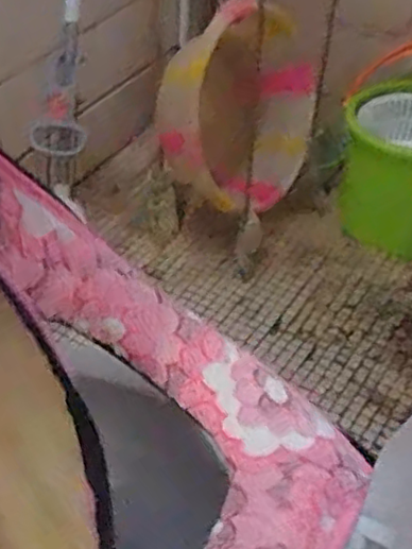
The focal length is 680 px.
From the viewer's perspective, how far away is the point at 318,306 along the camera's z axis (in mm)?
1386

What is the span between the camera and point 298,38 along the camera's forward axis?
1.458 metres

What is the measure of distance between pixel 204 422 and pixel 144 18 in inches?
50.63

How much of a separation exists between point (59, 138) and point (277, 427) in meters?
0.847

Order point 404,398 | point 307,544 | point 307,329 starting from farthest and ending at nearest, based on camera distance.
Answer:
point 307,329
point 404,398
point 307,544

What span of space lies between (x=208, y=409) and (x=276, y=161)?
100.6 centimetres

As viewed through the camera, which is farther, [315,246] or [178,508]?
[315,246]

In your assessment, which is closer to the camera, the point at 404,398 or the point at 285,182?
the point at 404,398

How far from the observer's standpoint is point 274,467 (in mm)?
507

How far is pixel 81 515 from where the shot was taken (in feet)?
1.350

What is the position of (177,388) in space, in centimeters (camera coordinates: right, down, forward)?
(-2.3, 9.3, 54.8)

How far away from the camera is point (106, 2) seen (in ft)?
5.300

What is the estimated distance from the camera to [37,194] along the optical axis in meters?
0.545

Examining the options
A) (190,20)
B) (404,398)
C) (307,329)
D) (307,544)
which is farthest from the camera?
(190,20)

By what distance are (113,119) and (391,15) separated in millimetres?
608

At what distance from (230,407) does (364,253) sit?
103.5cm

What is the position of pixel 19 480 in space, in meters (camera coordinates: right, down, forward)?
(-0.118, 0.131, 0.408)

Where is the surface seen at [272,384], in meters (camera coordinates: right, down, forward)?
(0.054, 0.093, 0.567)

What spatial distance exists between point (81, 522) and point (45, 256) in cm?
22.7

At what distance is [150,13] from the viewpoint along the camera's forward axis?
5.324 ft

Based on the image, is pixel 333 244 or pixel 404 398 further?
pixel 333 244

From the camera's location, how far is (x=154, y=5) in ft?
5.324

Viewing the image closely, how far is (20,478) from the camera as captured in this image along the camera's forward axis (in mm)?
409
